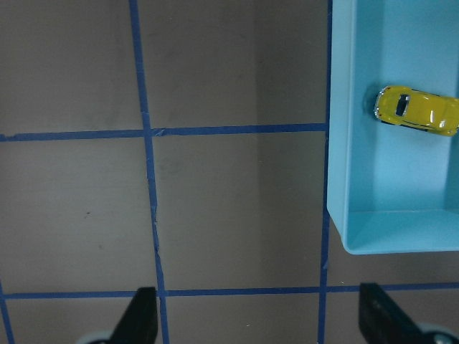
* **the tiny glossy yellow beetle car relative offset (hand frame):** 0.191 m right, 0.115 m up and 0.243 m forward.
